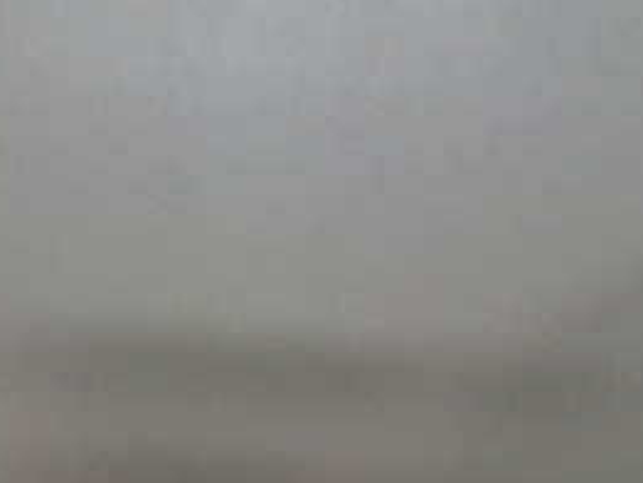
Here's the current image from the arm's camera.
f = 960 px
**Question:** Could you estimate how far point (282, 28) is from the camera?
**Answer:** The camera is 50.0 cm from point (282, 28).

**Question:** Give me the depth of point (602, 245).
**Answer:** 51.6 cm from the camera.

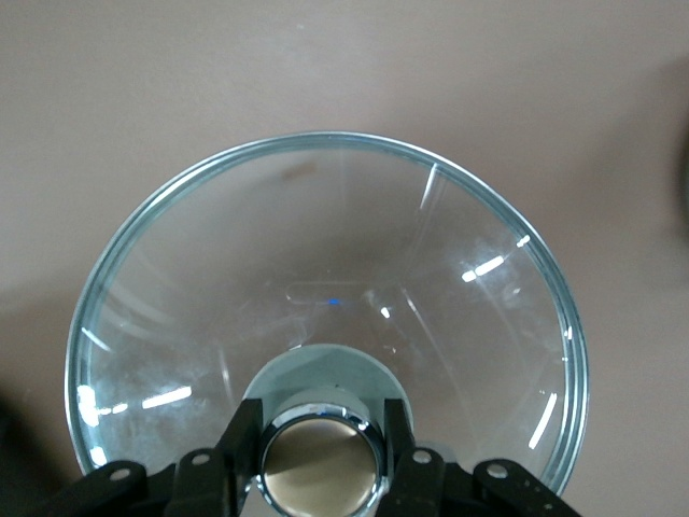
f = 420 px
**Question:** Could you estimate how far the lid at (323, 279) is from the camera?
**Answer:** The camera is 31.7 cm from the lid at (323, 279).

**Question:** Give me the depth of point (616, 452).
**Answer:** 47.4 cm from the camera.

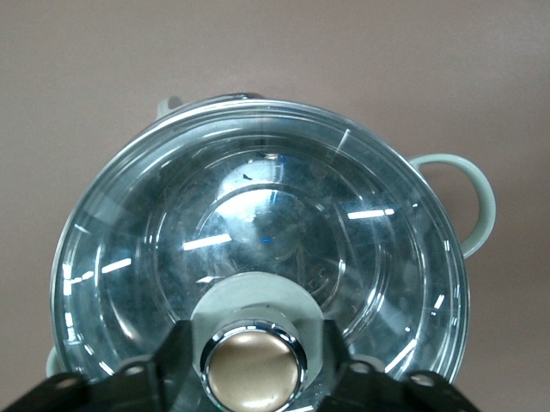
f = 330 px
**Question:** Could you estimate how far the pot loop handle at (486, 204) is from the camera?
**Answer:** The camera is 22.6 cm from the pot loop handle at (486, 204).

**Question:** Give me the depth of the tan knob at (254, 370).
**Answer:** 13.9 cm from the camera.

